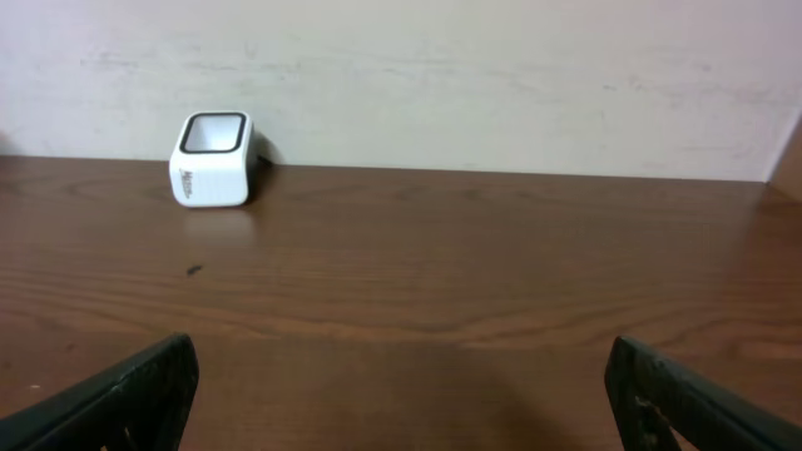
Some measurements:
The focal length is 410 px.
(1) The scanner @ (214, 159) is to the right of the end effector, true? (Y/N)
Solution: N
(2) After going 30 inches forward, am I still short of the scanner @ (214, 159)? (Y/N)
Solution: N
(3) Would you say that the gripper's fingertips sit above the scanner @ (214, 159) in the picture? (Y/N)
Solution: N
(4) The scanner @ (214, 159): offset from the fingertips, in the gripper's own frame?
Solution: left by 8.5 inches / down by 2.2 inches / forward by 15.2 inches
